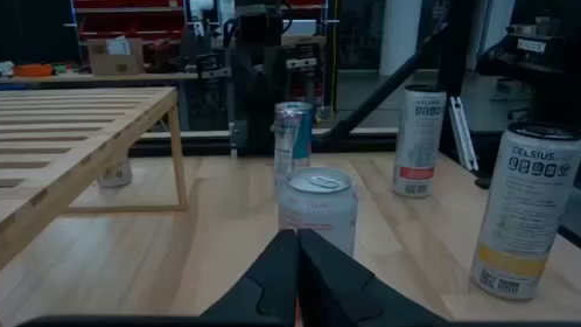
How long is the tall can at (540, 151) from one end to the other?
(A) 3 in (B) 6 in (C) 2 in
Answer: B
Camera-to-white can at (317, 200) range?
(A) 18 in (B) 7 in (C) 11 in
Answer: C
